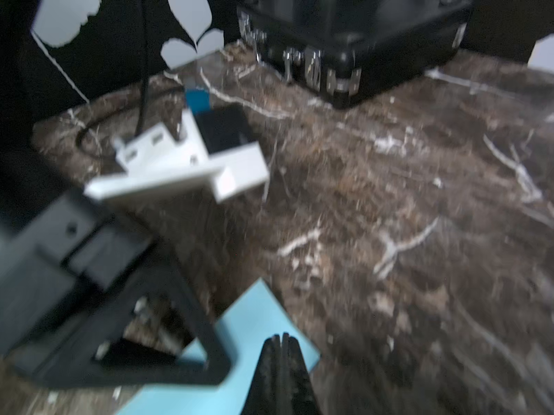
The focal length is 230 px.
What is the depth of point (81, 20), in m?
0.37
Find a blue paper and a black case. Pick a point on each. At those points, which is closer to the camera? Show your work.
Blue paper: at (256, 319), depth ≈ 14.2 cm
Black case: at (348, 48), depth ≈ 24.3 cm
Depths: 14.2 < 24.3
Closer to the camera: blue paper
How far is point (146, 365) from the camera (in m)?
0.11
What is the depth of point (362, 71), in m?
0.26
